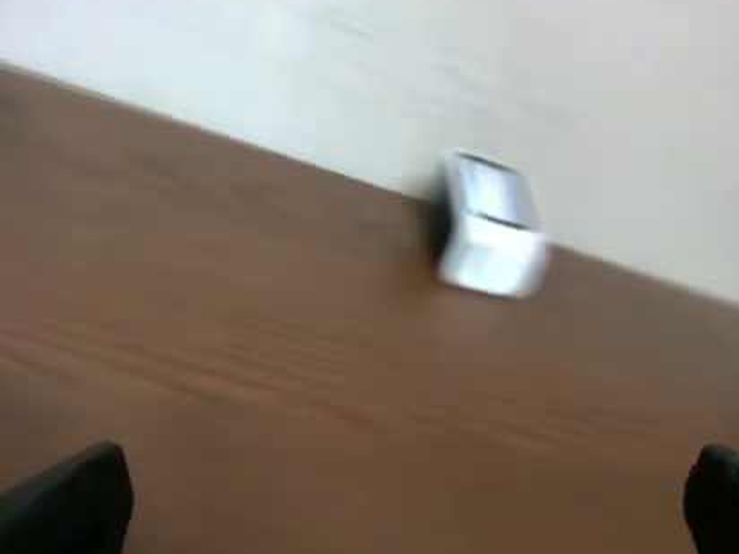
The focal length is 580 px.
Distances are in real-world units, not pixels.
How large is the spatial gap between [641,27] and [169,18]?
18.48 inches

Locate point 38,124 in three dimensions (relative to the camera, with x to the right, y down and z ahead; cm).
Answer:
(-25.8, -11.9, 46.7)

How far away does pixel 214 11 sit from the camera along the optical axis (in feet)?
1.75

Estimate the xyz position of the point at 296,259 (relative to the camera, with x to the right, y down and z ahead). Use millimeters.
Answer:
(-56, -14, 463)

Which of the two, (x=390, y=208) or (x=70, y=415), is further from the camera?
(x=390, y=208)

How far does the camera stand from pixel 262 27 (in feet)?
1.79

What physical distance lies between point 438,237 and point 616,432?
0.24 metres

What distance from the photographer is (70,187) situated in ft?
1.38

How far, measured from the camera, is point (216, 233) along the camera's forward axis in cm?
44.5

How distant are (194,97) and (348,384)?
35.2 centimetres

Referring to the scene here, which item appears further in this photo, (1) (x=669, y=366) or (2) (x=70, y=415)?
(1) (x=669, y=366)

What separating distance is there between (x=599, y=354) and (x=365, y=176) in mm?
308

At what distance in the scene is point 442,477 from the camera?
0.34 metres

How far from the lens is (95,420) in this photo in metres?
0.28

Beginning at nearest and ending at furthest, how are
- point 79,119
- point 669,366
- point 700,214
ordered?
point 79,119, point 669,366, point 700,214

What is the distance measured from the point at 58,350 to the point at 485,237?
339 mm

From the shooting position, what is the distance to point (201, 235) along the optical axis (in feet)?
1.43

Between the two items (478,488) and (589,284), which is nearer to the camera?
(478,488)

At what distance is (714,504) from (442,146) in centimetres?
58.2

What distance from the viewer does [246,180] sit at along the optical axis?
0.54m

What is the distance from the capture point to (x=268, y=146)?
0.61 metres

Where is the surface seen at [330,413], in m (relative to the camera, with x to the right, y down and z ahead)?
(-0.022, 0.080, 0.345)

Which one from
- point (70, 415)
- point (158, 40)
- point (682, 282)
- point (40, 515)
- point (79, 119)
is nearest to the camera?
point (40, 515)
